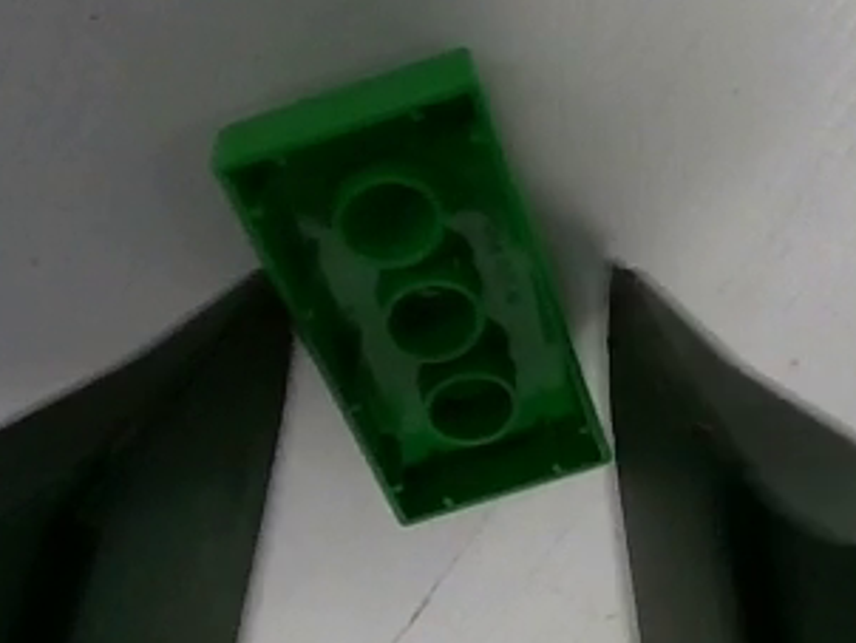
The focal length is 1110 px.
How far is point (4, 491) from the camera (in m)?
0.074
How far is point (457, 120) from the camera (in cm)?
13.2
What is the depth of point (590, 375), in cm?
16.3
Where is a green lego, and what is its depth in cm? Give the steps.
Position in the image: (372, 194)
Edge pixels: (305, 336), (535, 250)
Size in the image = √((535 − 305)² + (336 − 250)²) = 246 px
True size ≈ 3.1 cm
Distance = focal length × true size / size in the image = 1110 × 3.1 / 246 = 14.0 cm
